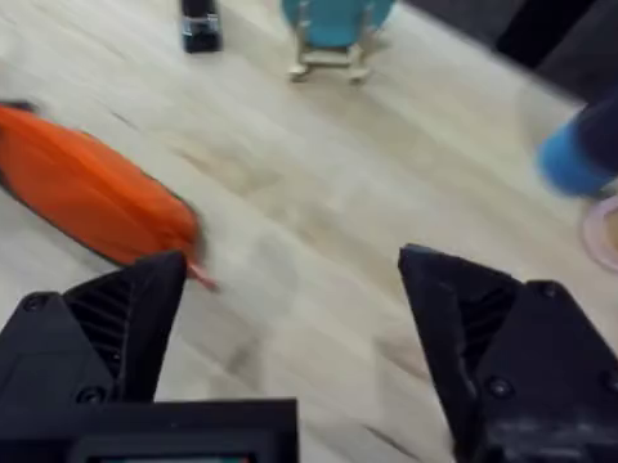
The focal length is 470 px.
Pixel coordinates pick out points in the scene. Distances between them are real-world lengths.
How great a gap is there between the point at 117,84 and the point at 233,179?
16.5cm

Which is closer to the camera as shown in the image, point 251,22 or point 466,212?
point 466,212

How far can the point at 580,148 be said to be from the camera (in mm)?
463

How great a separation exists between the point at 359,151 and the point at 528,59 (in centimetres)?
122.1

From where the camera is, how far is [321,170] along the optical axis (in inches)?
18.98

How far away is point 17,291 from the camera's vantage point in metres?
0.404

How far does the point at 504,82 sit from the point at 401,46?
125 millimetres

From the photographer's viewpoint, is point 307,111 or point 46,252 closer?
point 46,252

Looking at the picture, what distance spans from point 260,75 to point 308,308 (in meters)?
0.259

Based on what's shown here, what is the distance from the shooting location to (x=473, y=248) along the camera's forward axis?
0.476 meters

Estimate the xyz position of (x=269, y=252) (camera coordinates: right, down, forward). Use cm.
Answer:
(-3.8, 2.0, 44.7)

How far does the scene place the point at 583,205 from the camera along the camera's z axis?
0.509 metres

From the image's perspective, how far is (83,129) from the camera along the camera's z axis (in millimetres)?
464

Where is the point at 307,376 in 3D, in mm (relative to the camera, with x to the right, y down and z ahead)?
(-2, 127, 416)

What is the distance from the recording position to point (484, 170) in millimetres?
507

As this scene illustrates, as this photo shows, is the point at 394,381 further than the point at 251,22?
No

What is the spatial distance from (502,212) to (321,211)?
0.620 feet

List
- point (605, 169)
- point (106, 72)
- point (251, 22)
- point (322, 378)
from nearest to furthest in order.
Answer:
1. point (322, 378)
2. point (605, 169)
3. point (106, 72)
4. point (251, 22)

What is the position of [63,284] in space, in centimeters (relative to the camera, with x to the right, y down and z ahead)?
(-21.9, 4.8, 41.2)

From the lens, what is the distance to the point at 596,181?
1.574 feet

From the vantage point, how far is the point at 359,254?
0.458 meters

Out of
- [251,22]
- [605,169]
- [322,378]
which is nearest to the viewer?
[322,378]

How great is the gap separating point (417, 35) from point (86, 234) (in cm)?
42.6
